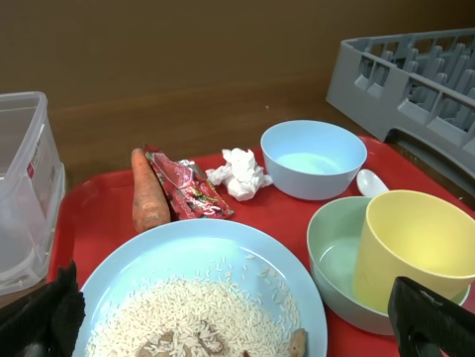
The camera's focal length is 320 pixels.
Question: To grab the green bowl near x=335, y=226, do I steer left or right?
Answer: Right

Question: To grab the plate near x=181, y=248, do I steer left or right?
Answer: Left

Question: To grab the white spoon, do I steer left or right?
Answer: Right

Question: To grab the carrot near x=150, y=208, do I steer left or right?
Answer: Left

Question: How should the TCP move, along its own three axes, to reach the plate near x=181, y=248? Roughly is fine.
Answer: 0.05m to the left, 0.12m down, 0.17m forward

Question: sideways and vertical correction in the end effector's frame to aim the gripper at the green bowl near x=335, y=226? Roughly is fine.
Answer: 0.09m to the right, 0.10m down

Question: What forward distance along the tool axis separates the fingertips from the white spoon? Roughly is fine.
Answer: 0.27m

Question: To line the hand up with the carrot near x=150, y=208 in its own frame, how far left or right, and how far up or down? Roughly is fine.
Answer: 0.08m to the left, 0.08m down

